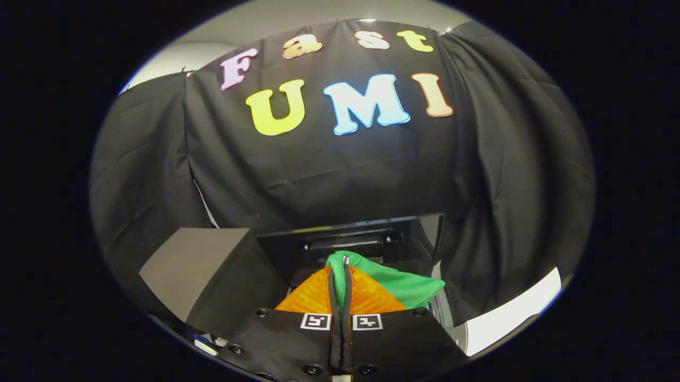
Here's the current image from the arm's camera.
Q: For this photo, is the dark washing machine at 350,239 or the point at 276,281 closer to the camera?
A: The dark washing machine at 350,239.
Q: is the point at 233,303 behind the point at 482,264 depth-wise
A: Nope.
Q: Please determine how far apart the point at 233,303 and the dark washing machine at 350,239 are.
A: Approx. 0.260m.
